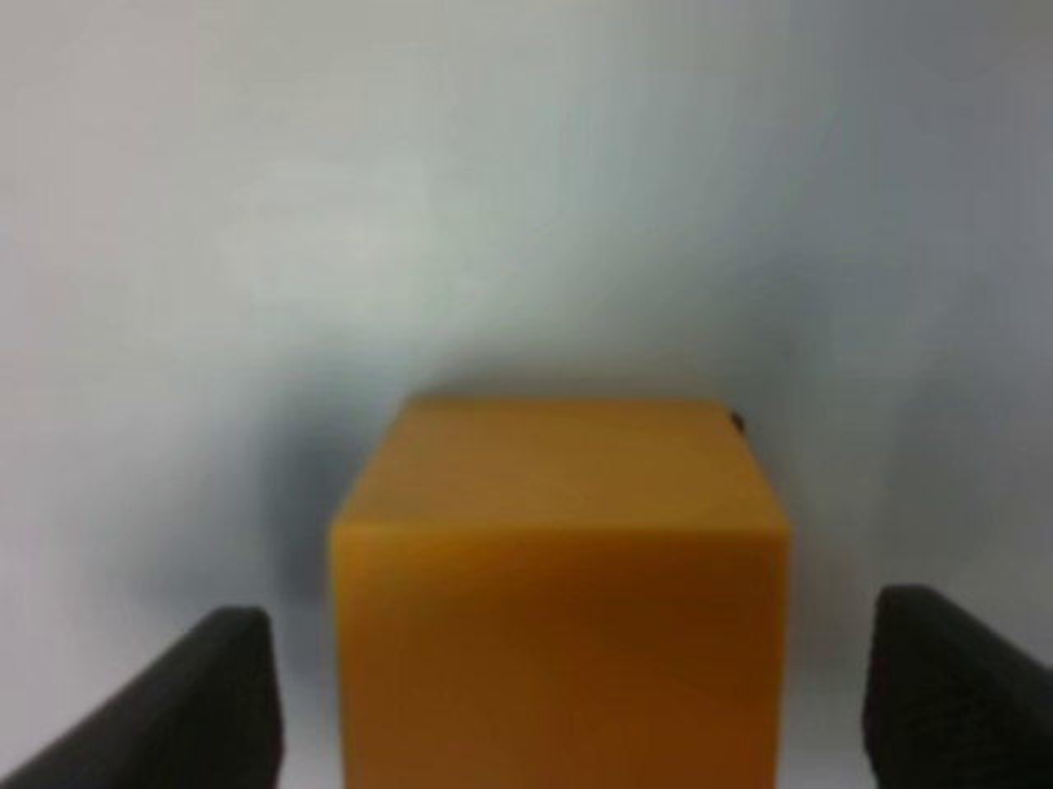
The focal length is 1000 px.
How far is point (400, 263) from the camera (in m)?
0.12
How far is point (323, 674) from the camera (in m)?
0.14
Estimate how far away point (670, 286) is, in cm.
12.5
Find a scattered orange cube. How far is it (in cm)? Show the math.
Pixel: (560, 576)
Edge pixels: (334, 593), (785, 593)
Size in pixels = 785 - 334 = 451 px
Real size: about 3.9 cm
Depth = focal length * real size / size in pixels = 1000 * 3.9 / 451 = 8.6 cm
